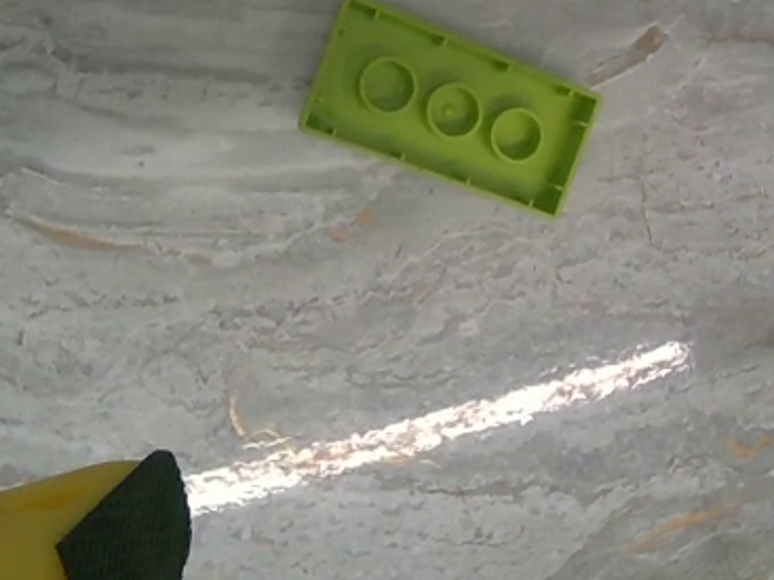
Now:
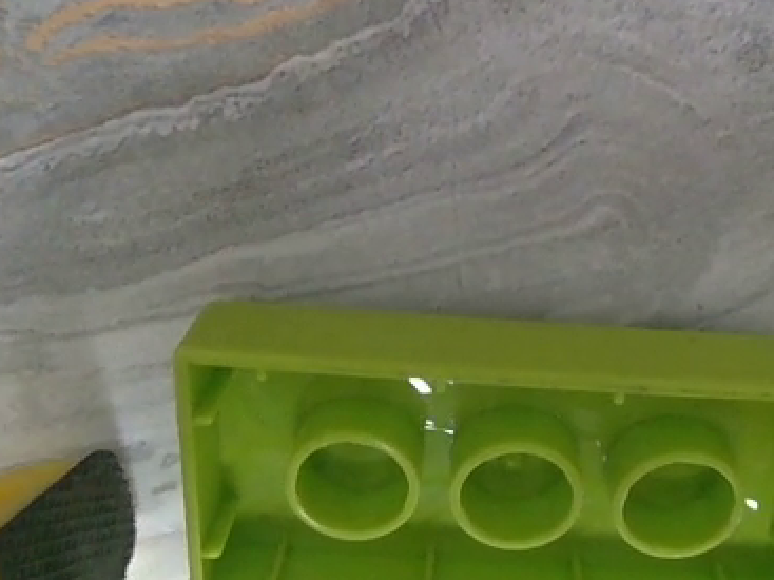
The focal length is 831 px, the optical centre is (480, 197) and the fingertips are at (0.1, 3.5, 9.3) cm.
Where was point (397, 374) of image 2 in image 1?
[426, 34]
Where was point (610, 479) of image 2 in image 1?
[491, 120]
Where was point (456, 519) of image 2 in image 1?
[428, 113]
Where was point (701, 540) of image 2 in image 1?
[523, 158]
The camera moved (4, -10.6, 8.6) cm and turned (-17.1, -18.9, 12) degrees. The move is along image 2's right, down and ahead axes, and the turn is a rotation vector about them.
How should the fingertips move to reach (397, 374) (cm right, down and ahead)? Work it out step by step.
In image 1: (426, 34)
Lens distortion: small
Without the rotation = (426, 34) rotated by (17.1, 18.9, -12) degrees = (648, -271)
Shift in y = -271 - 374 = -645 px
Pixels from centre = -271 - 197 = -468 px
Depth = (focal length * move down - pixels from centre * move ahead) / shift = (831 * (-10.6) - (-468) * 8.6) / (-645) = (-8808.6 - (-4024.8)) / (-645) = -4783.8 / (-645) = 7.4 cm
Right of the camera = (x - centre x) * depth / focal length = (397 - 480) * 7.4 / 831 = -0.7 cm
Down from the camera = (y - centre y) * depth / focal length = (374 - 197) * 7.4 / 831 = 1.6 cm
From the fingertips = (right, down, depth) - fingertips = (-0.7, 1.6, 7.4) - (0.1, 3.5, 9.3) = (-0.8, -1.9, -1.9) cm
Between the fingers? no
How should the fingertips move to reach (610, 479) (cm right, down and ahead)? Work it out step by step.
In image 1: (491, 120)
Lens distortion: small
Without the rotation = (491, 120) rotated by (17.1, 18.9, -12) degrees = (741, -191)
Shift in y = -191 - 479 = -670 px
Pixels from centre = -191 - 197 = -388 px
Depth = (focal length * move down - pixels from centre * move ahead) / shift = (831 * (-10.6) - (-388) * 8.6) / (-670) = (-8808.6 - (-3336.8)) / (-670) = -5471.8 / (-670) = 8.2 cm
Right of the camera = (x - centre x) * depth / focal length = (610 - 480) * 8.2 / 831 = 1.3 cm
Down from the camera = (y - centre y) * depth / focal length = (479 - 197) * 8.2 / 831 = 2.8 cm
From the fingertips = (right, down, depth) - fingertips = (1.3, 2.8, 8.2) - (0.1, 3.5, 9.3) = (1.2, -0.7, -1.1) cm
Between the fingers? maybe
